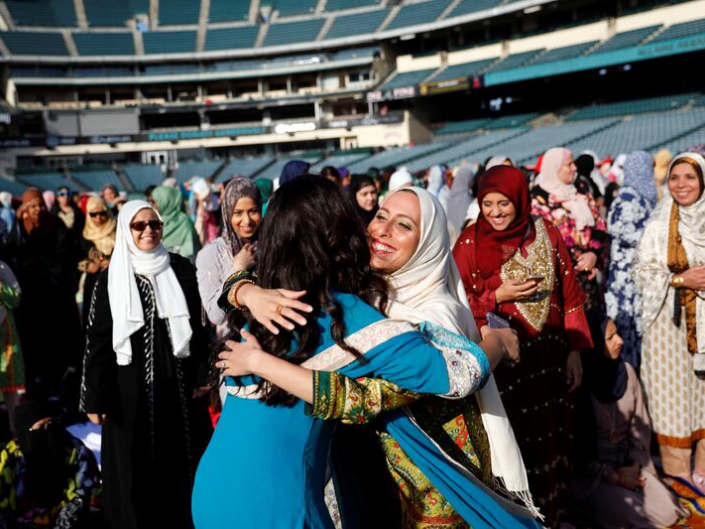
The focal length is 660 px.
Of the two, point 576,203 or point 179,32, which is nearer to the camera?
point 576,203

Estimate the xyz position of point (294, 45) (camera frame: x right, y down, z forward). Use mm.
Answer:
(-3463, -13184, 39403)

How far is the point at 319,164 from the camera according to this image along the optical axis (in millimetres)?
35033

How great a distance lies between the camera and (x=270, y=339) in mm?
1583

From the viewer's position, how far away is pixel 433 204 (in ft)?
6.42

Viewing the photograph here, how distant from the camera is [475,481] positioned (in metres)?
1.74

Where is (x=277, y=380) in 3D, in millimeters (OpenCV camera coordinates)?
(-171, 264, 1488)

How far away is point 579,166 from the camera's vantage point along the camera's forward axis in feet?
20.4

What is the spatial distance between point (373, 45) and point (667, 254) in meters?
37.1

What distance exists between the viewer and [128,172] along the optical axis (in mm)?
35738

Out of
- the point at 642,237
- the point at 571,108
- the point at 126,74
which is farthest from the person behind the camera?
the point at 126,74

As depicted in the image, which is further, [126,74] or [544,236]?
[126,74]

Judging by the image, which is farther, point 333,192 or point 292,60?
point 292,60

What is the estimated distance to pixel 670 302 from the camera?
3.95 m

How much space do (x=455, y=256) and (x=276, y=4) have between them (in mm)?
44138

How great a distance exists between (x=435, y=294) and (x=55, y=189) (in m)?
33.5

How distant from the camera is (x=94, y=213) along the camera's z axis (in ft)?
15.3

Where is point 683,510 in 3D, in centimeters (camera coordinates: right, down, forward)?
(176, 131, 352)

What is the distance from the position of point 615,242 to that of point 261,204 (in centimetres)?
237

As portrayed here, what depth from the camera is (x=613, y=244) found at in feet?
14.3

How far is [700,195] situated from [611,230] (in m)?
0.71

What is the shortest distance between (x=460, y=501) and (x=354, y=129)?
120ft

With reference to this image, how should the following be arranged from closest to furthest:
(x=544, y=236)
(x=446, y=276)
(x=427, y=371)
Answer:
(x=427, y=371), (x=446, y=276), (x=544, y=236)
